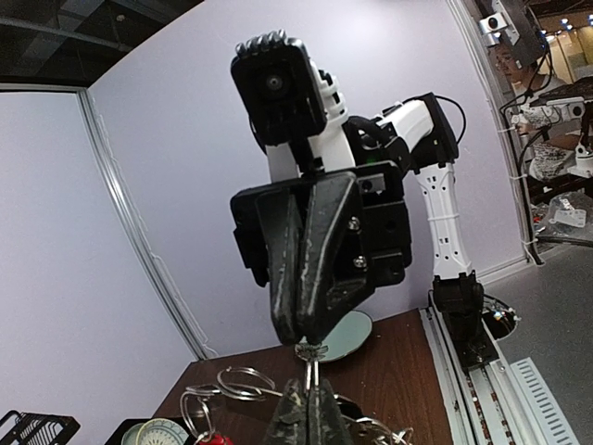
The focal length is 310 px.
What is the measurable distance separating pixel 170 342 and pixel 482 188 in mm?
960

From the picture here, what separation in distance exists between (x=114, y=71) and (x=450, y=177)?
0.926 metres

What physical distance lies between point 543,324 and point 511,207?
1.026 feet

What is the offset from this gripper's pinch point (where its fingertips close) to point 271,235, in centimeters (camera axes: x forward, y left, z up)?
(4.0, 1.6, 5.1)

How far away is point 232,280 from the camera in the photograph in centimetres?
84.6

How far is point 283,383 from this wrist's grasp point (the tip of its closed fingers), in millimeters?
620

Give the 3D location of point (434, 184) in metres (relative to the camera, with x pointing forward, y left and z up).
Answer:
(0.472, -0.208, 0.077)

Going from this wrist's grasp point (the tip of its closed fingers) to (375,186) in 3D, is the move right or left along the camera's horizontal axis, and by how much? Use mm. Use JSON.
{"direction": "right", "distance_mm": 37}

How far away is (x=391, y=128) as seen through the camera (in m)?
0.290

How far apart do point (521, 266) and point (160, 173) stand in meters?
0.980

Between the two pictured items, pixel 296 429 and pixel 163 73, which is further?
pixel 163 73

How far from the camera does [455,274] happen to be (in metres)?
0.472

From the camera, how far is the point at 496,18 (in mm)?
492

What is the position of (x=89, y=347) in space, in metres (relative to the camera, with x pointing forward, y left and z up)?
(0.591, 0.520, -0.278)

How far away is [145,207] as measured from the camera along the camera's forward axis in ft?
2.736

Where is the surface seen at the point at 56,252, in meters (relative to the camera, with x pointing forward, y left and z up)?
(0.589, 0.605, -0.051)

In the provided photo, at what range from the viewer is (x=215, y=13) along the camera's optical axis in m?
0.631

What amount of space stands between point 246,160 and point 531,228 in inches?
28.55

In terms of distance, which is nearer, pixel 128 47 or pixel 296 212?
pixel 296 212

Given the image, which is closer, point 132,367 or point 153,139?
point 132,367

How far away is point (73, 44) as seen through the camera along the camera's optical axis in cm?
187.0

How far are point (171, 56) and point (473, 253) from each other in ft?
3.047

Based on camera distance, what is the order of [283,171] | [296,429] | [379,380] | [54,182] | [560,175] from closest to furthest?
[296,429], [283,171], [379,380], [54,182], [560,175]

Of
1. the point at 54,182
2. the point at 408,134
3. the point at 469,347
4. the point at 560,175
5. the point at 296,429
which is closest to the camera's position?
the point at 296,429

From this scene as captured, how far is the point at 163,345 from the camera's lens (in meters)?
0.824

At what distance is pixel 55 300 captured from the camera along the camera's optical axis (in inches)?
21.53

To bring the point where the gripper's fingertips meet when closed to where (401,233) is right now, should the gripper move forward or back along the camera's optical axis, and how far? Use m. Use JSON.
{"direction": "forward", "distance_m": 0.072}
